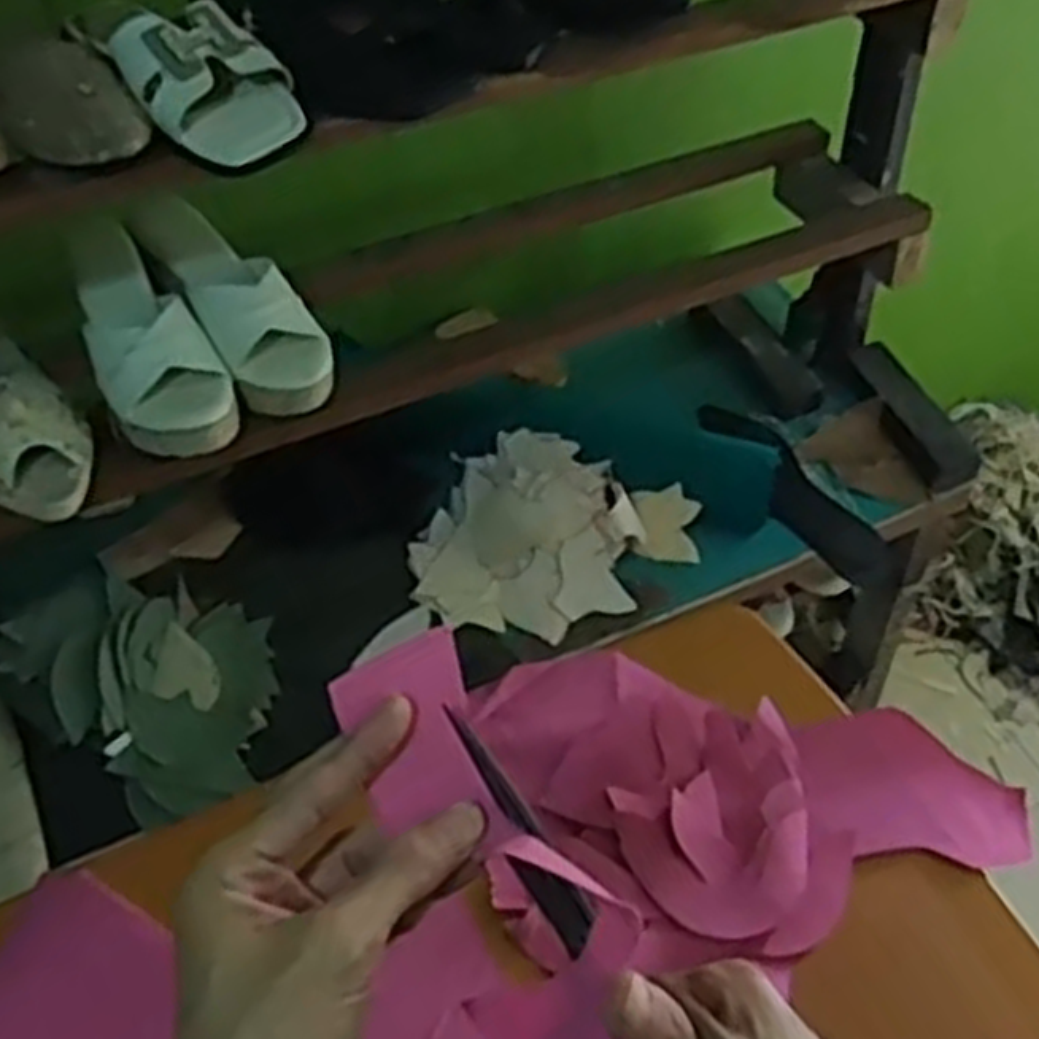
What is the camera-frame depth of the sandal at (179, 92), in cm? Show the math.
Edge pixels: (115, 1), (261, 163)
Physical span parallel to the image plane ≈ 14.2 cm
Apparent span = sqrt((261 - 115)^2 + (163 - 1)^2) = 218 px
Focal length ≈ 1260 px
Depth = focal length * physical span / apparent span = 1260 * 14.2 / 218 = 82.1 cm
